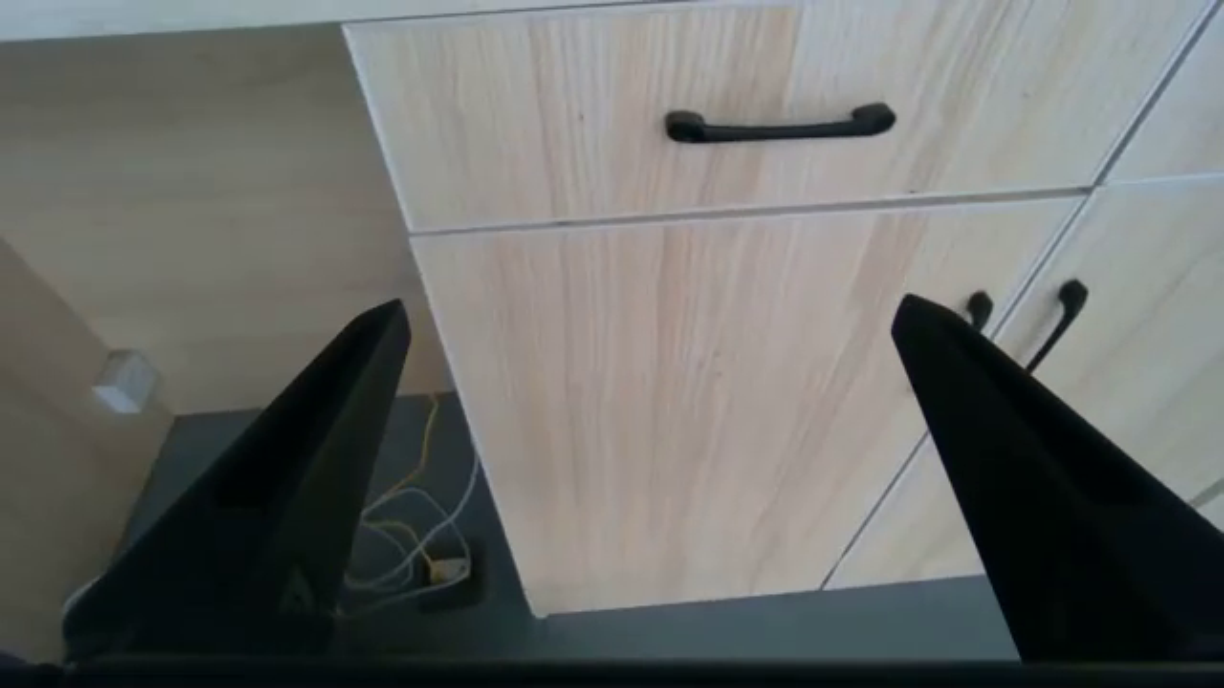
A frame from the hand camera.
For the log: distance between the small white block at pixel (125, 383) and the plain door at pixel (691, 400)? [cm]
Just about 115.2 cm.
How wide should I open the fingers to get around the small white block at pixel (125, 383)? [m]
Roughly 0.111 m.
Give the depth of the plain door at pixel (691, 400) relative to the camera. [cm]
62.5 cm or so.
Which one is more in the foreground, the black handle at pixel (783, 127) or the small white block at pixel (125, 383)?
The black handle is nearer the lens.
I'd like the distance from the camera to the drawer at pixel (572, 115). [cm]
Depth: 33.9 cm.
